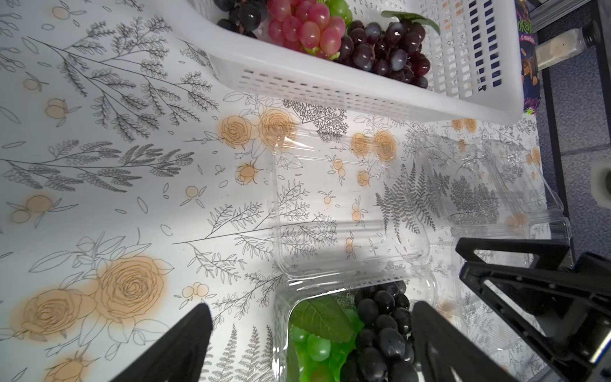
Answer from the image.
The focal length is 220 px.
The fingertips would draw level with the white basket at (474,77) after a forward move of 234 mm.
To point right at the white basket, I need to shift 206 mm right and 84 mm up.
